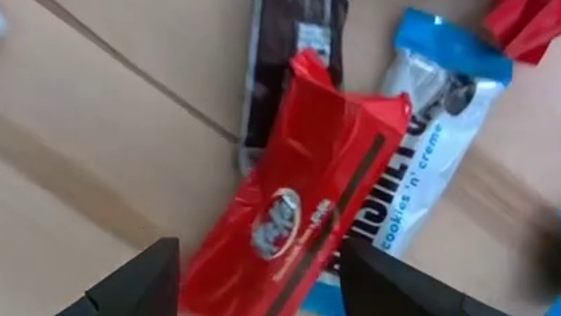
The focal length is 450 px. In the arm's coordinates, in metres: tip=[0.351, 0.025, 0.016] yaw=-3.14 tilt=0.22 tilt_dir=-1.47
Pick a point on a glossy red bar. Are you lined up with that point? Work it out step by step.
Glossy red bar: pixel (293, 224)
Going straight down, the gripper lands at: (270, 255)
Gap right in the image: about 0.006 m
Gap up in the image: about 0.009 m
Image right, in the arm's axes = (cos(yaw), sin(yaw)) = (cos(-3.14), sin(-3.14)) = (-1.000, -0.002)
Image up, in the arm's axes = (-sin(yaw), cos(yaw)) = (0.002, -1.000)
Move = gap right * image right + gap up * image up = 0.006 * (-1.000, -0.002) + 0.009 * (0.002, -1.000) = (-0.006, -0.009) m
New position = tip + move = (0.351, 0.025) + (-0.006, -0.009) = (0.345, 0.016) m
Distance to move = sqrt((-0.006)^2 + (-0.009)^2) = 0.011 m
Lined up (within 0.02 m)? 0.011 < 0.02, so yes
